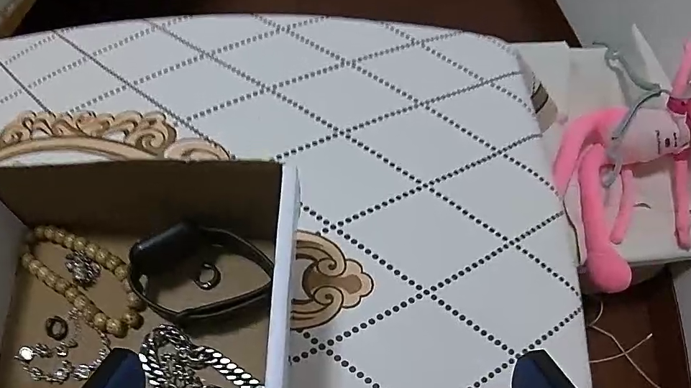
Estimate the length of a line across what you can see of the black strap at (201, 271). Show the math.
Physical size ≈ 4.9 cm
Edge pixels: (188, 221), (214, 319)
Size in the image = sqrt((214 - 188)^2 + (319 - 221)^2) = 101 px
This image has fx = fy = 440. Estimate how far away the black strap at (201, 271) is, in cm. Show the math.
Distance from the camera = focal length * physical size / size in the image = 440 * 4.9 / 101 = 21.3 cm
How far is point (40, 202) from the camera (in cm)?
20.9
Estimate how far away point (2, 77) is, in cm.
30.3
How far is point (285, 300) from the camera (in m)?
0.16
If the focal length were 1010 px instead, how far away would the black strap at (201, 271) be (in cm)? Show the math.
Distance from the camera = focal length * physical size / size in the image = 1010 * 4.9 / 101 = 49.0 cm
